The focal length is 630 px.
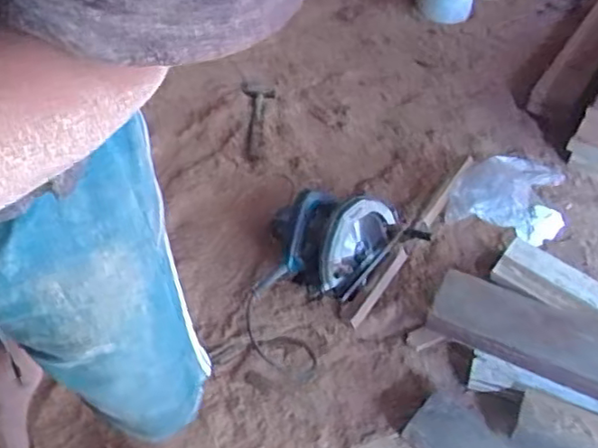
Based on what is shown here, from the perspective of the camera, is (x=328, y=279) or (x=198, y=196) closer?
(x=328, y=279)

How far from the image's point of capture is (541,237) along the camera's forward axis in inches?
48.13

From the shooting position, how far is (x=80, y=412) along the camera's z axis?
3.727 feet

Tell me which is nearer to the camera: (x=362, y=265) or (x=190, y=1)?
(x=190, y=1)

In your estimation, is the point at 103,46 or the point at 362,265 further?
the point at 362,265

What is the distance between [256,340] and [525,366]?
0.472 metres

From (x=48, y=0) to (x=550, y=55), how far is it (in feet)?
5.124

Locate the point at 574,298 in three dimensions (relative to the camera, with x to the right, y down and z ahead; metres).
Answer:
(0.464, 0.126, 1.070)

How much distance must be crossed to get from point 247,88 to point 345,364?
0.783 meters

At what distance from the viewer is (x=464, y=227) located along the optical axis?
1.270 metres

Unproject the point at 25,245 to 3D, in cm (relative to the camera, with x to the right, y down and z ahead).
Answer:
(-20.7, 1.6, 48.0)

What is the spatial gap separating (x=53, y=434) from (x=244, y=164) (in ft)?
2.208

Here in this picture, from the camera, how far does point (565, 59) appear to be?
152.6 centimetres

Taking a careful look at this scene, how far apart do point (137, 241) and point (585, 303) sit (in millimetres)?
820

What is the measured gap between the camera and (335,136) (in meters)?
1.506

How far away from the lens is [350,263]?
3.876 feet

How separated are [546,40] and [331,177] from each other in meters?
0.674

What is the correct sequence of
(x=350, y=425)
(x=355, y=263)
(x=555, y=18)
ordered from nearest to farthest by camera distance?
(x=350, y=425)
(x=355, y=263)
(x=555, y=18)

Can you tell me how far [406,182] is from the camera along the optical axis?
1.384 m

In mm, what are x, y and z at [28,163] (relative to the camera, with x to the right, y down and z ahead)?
(-107, -24, 252)

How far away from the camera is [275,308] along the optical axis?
4.079ft

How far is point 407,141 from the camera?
1430 millimetres

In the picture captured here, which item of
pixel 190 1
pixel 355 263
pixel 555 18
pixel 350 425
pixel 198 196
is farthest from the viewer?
pixel 555 18
